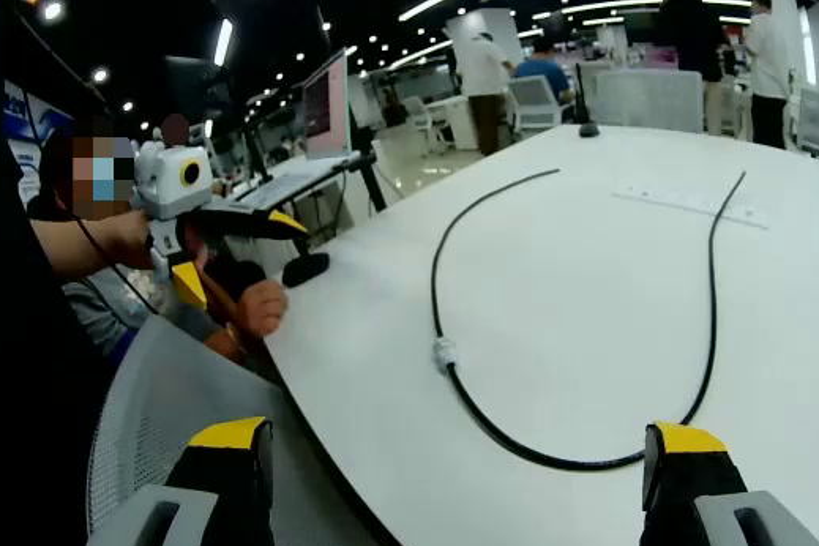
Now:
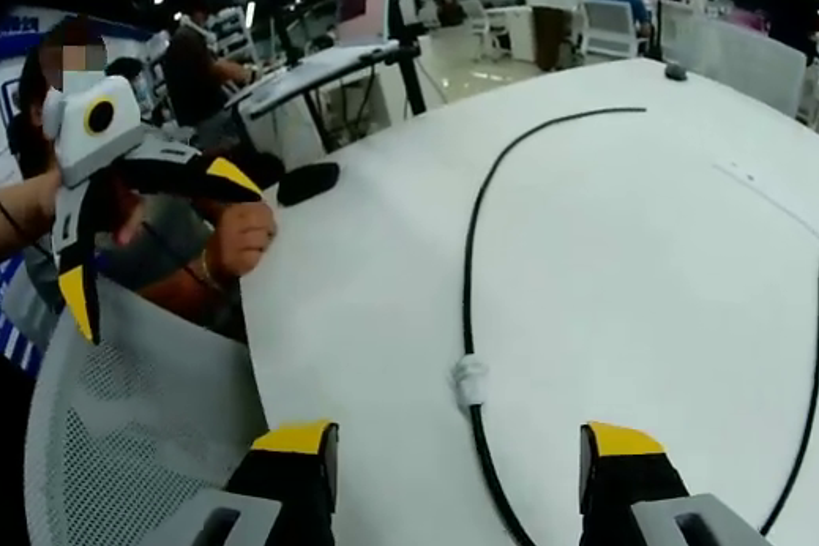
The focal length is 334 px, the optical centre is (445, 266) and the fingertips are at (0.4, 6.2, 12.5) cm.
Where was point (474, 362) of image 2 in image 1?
[445, 340]
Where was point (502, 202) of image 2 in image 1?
[453, 258]
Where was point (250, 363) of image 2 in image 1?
[290, 398]
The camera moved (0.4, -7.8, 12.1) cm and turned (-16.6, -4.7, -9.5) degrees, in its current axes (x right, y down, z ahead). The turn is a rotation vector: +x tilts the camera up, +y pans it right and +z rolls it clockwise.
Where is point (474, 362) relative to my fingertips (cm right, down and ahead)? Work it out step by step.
In image 1: (445, 340)
Lens distortion: small
Without the rotation = (445, 340) rotated by (16.6, 4.7, 9.5) degrees = (468, 244)
Shift in y = 244 - 362 = -118 px
Pixels from centre = 244 - 266 = -22 px
Depth = (focal length * move down - pixels from centre * move ahead) / shift = (334 * (-7.8) - (-22) * 12.1) / (-118) = (-2605.2 - (-266.2)) / (-118) = -2339 / (-118) = 19.8 cm
Right of the camera: about 1.8 cm
Down from the camera: about 5.9 cm
From the fingertips = (right, down, depth) - fingertips = (1.8, 5.9, 19.8) - (0.4, 6.2, 12.5) = (1.4, -0.3, 7.3) cm
Between the fingers? no
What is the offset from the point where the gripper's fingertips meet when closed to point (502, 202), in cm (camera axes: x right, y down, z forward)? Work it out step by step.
In image 1: (453, 258)
Lens distortion: small
Without the rotation = (453, 258) rotated by (16.6, 4.7, 9.5) degrees = (491, 162)
Shift in y = 162 - 202 = -40 px
Pixels from centre = 162 - 266 = -104 px
Depth = (focal length * move down - pixels from centre * move ahead) / shift = (334 * (-7.8) - (-104) * 12.1) / (-40) = (-2605.2 - (-1258.4)) / (-40) = -1346.8 / (-40) = 33.7 cm
Right of the camera: about 5.9 cm
Down from the camera: about -6.6 cm
From the fingertips = (right, down, depth) - fingertips = (5.9, -6.6, 33.7) - (0.4, 6.2, 12.5) = (5.5, -12.8, 21.2) cm
Between the fingers? no
